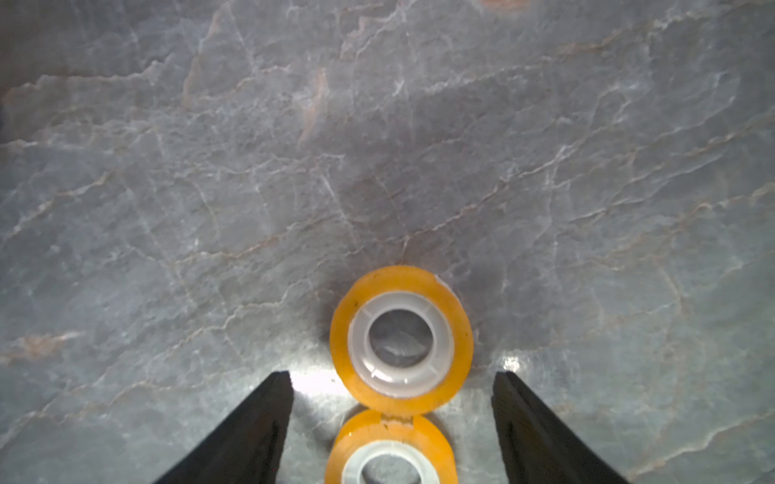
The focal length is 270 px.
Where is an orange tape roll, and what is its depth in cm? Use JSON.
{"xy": [405, 392], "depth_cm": 10.8}
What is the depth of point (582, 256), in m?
0.101
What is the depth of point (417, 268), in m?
0.105
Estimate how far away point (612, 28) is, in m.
0.091
